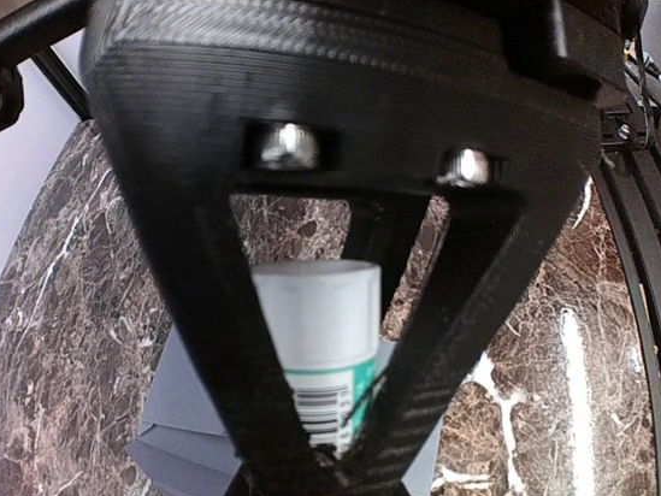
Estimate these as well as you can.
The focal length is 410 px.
Which lies at a shorter distance from the camera: pixel 367,429 or pixel 36,167? Tell me briefly.

Looking at pixel 367,429 and pixel 36,167, what sits nearer the lens is pixel 367,429.

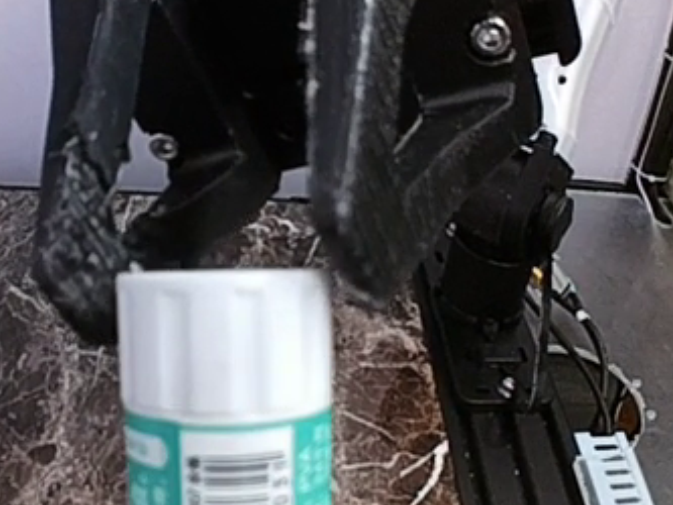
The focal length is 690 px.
Which lies at a shorter distance from the camera: pixel 504,41 or pixel 7,409? Tell me briefly.

Looking at pixel 504,41 and pixel 7,409, what sits nearer the lens is pixel 504,41.

